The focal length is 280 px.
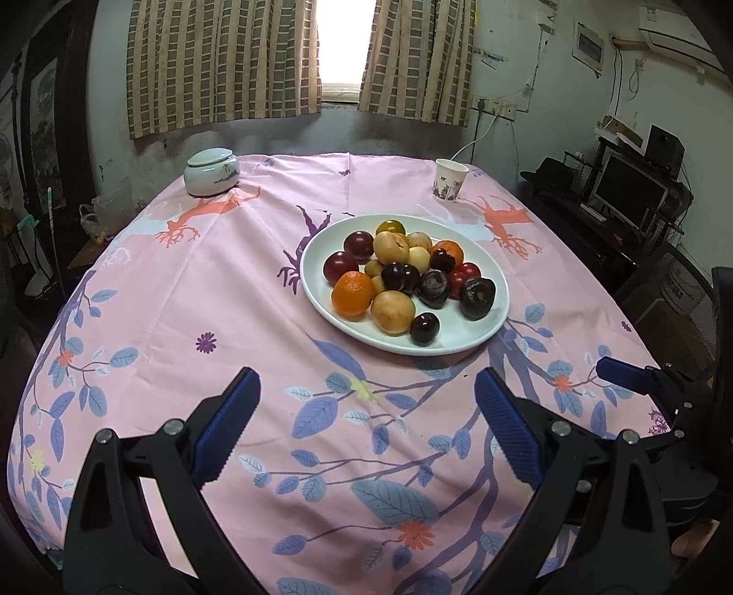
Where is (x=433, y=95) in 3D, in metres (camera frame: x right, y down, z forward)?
(0.255, -0.738, 0.861)

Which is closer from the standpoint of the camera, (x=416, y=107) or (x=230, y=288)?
(x=230, y=288)

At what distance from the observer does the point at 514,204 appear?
576 millimetres

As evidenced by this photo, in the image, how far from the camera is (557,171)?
1.02m

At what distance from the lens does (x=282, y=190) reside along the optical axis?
21.38 inches

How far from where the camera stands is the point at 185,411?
0.652 feet

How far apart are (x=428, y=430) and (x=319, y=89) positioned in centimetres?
120.7

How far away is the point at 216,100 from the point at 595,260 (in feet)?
5.32

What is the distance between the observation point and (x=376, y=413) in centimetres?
22.0

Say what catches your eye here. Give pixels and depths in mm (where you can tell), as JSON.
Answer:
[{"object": "monitor", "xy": [627, 187]}, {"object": "paper cup", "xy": [450, 180], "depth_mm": 522}, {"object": "pink floral tablecloth", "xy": [220, 283], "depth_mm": 324}, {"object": "lidded white ceramic jar", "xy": [210, 171], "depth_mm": 492}, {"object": "white plate", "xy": [485, 332], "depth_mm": 274}]

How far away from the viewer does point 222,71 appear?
28.90 inches

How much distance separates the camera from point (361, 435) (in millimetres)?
208

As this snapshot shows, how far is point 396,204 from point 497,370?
0.37m

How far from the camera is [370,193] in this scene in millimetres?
558

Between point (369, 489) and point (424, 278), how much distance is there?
0.756 ft

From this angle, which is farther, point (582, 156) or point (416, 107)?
point (582, 156)

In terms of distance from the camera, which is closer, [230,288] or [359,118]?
[230,288]

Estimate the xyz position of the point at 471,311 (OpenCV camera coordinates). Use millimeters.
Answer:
(118, 24, 301)
